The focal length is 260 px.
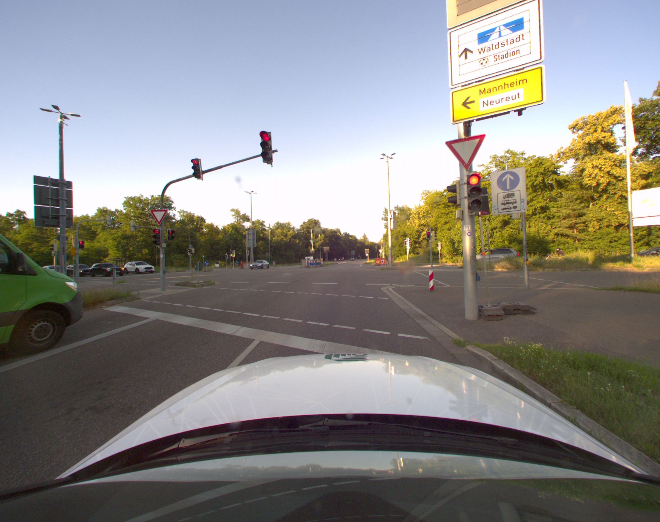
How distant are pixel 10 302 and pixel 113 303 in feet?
20.1

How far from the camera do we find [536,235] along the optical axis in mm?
33754

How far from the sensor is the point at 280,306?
7.97 m

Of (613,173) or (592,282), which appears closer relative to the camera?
(592,282)

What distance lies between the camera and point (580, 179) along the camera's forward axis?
3772cm

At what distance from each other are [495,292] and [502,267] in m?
10.1

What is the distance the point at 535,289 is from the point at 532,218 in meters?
39.7

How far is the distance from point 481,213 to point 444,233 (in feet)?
153

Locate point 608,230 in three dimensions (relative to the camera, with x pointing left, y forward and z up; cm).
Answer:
(-3333, 2972, 356)

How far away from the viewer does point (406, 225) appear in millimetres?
62798

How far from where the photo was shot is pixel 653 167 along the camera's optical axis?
93.8ft

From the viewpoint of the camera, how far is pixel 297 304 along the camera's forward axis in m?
8.36

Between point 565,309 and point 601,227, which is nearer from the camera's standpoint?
point 565,309

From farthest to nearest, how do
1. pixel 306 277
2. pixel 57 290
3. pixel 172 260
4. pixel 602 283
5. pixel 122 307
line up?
pixel 172 260 → pixel 306 277 → pixel 602 283 → pixel 122 307 → pixel 57 290

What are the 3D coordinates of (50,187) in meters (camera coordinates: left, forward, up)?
(23.54, 23.24, 6.19)

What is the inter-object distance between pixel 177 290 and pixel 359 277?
9.98 metres

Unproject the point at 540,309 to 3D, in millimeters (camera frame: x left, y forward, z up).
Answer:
(-5082, 6123, -1164)

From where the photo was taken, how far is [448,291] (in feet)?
31.7

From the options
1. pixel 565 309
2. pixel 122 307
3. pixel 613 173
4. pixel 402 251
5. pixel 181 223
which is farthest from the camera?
pixel 181 223

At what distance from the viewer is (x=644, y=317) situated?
4.94m

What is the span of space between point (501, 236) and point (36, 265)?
4462cm

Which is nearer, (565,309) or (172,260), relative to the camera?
(565,309)

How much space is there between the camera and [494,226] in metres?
37.6
